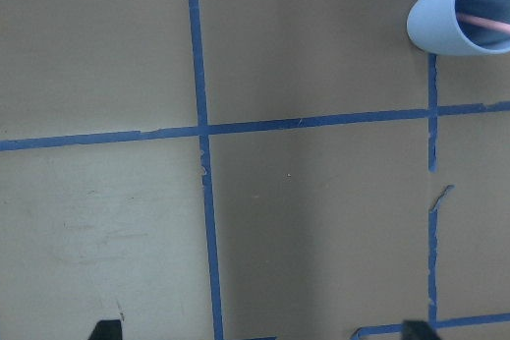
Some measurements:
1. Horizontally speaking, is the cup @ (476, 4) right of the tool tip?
yes
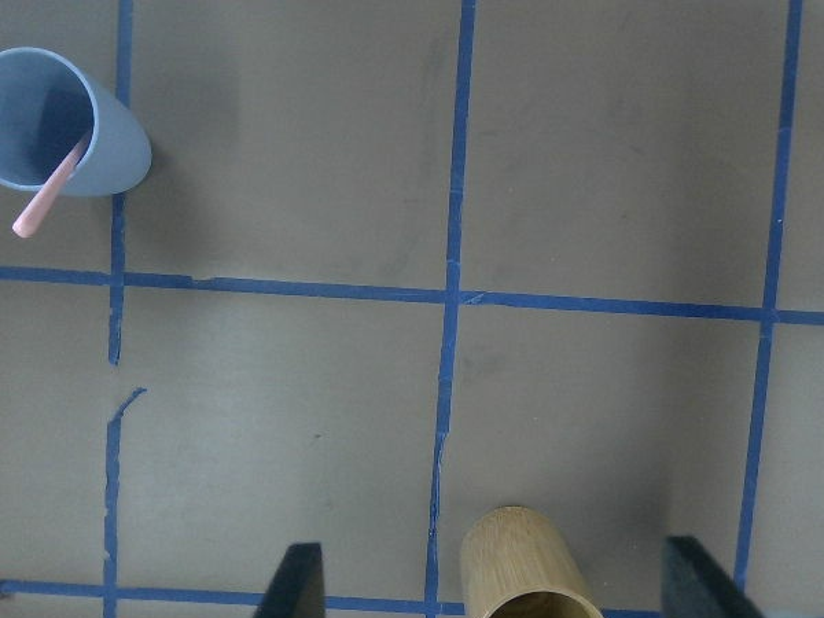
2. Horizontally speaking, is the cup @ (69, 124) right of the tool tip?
no
